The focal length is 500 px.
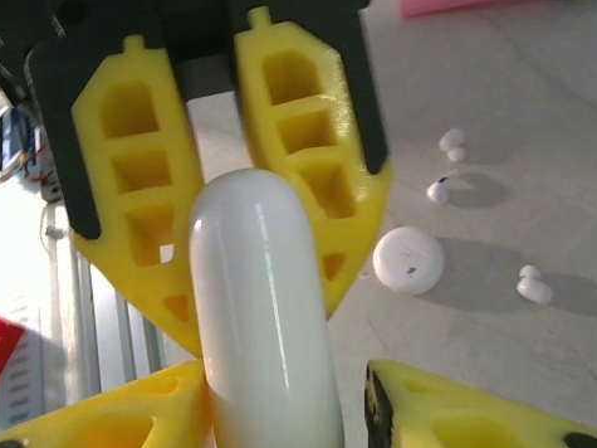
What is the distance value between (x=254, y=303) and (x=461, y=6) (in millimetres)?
460

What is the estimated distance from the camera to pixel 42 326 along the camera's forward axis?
411 millimetres

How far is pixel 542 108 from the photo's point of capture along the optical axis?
39.7 cm

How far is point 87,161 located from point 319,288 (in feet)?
0.16

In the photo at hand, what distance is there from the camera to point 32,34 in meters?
0.11

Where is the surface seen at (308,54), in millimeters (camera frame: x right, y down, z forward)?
(2, -34, 97)

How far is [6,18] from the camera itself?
0.10 m

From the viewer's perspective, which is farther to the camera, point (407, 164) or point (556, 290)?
point (407, 164)

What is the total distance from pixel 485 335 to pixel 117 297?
285mm

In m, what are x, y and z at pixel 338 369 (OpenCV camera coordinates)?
(0.028, 0.102, 0.354)

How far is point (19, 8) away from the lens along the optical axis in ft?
0.33

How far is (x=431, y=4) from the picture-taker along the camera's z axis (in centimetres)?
44.1

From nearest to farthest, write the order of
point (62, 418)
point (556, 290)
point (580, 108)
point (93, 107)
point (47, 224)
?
point (62, 418) → point (93, 107) → point (556, 290) → point (580, 108) → point (47, 224)

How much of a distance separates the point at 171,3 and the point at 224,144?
1.112 ft

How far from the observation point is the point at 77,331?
0.40m

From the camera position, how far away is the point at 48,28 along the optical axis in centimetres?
10.7

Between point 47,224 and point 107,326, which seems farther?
point 47,224

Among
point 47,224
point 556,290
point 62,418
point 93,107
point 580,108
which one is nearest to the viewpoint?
point 62,418

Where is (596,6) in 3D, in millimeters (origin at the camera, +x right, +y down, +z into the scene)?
(257, -188, 422)

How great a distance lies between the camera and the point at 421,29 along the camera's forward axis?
0.45 meters

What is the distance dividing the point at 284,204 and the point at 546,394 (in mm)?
311

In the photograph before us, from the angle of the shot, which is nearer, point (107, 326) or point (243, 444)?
point (243, 444)

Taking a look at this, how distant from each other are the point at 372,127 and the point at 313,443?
2.32 inches
